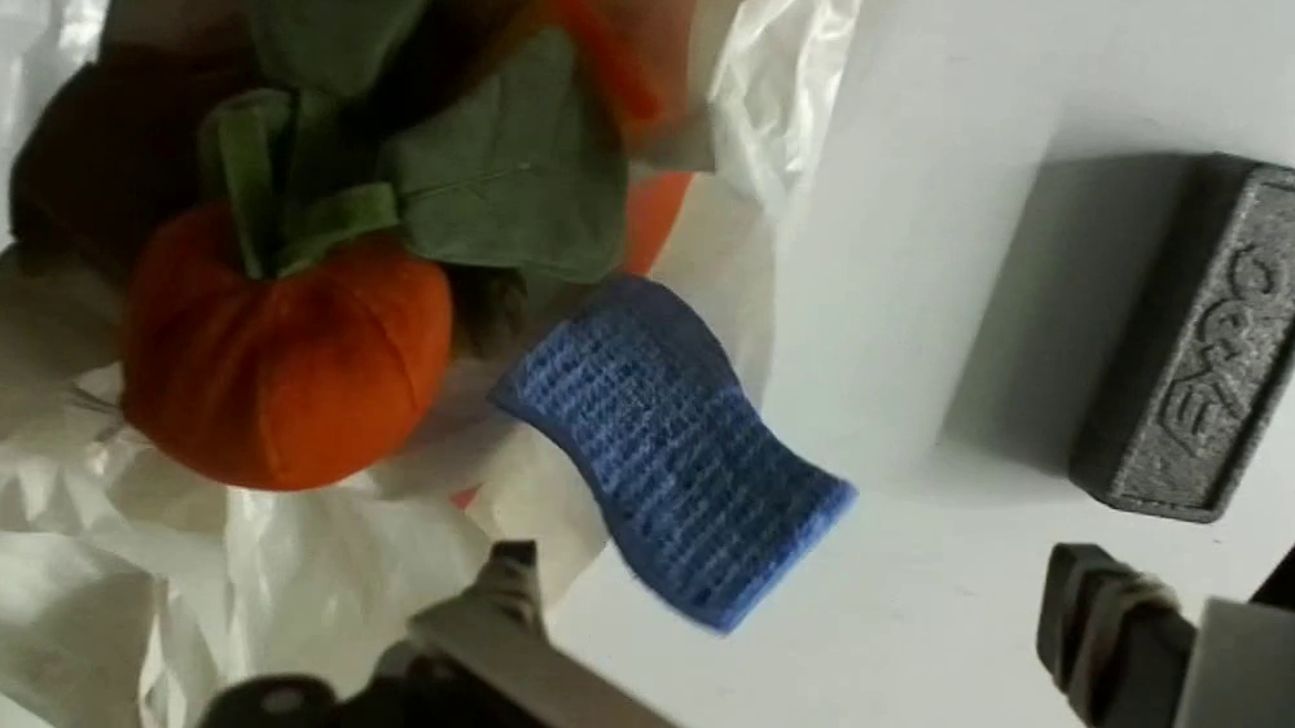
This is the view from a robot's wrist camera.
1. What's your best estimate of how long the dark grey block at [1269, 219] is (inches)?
Approximately 4.9 inches
